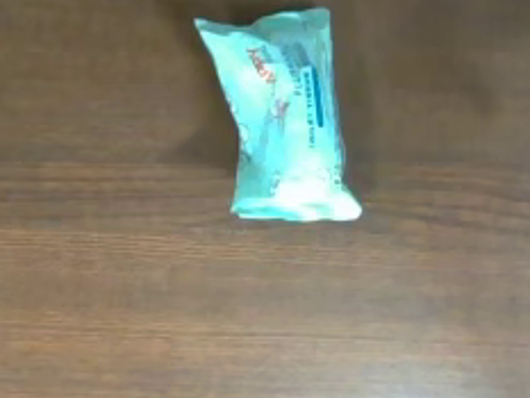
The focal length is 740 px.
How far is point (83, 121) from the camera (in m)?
0.43
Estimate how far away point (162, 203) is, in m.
0.43
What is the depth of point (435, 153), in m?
0.45
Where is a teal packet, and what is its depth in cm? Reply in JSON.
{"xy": [269, 55], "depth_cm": 39.9}
